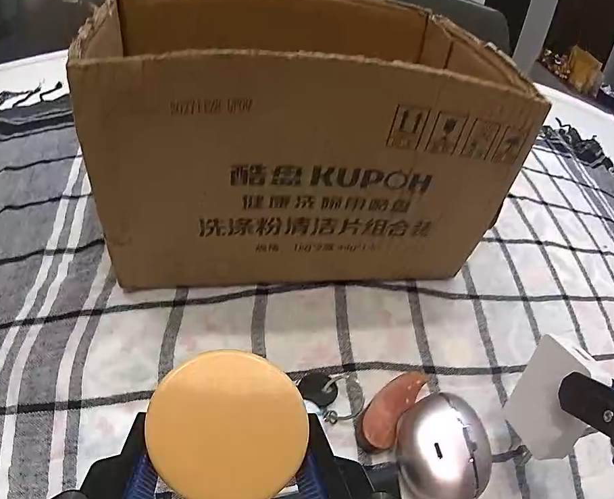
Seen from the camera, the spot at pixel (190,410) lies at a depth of 8.7 centimetres.
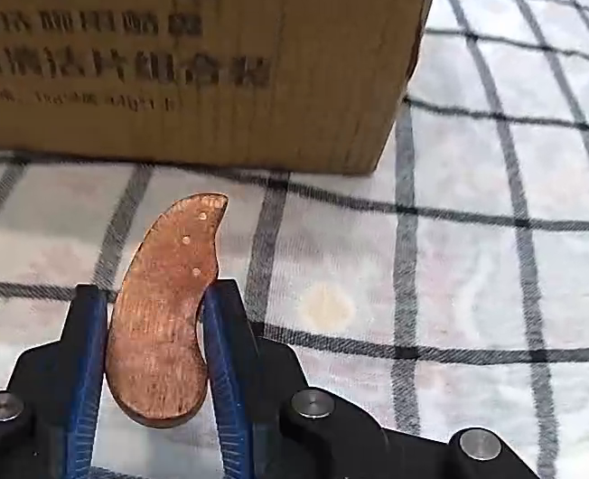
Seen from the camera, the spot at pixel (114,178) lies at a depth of 20.3 centimetres.
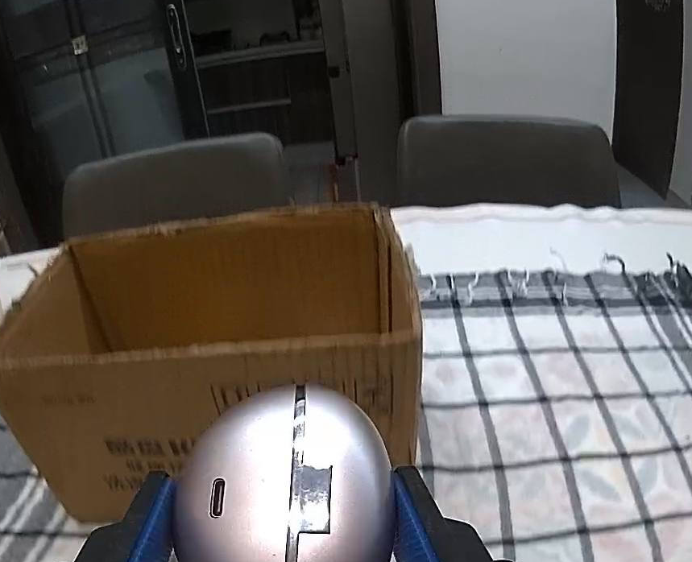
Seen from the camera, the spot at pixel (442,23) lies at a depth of 126.6 centimetres.
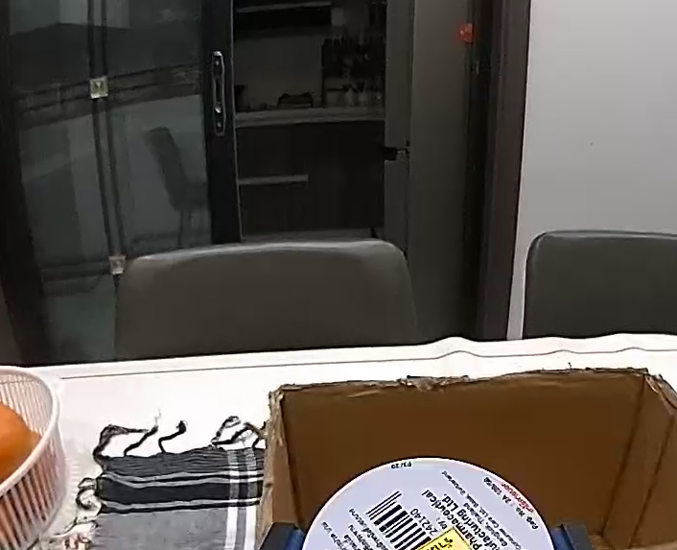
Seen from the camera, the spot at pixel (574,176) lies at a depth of 144.7 centimetres.
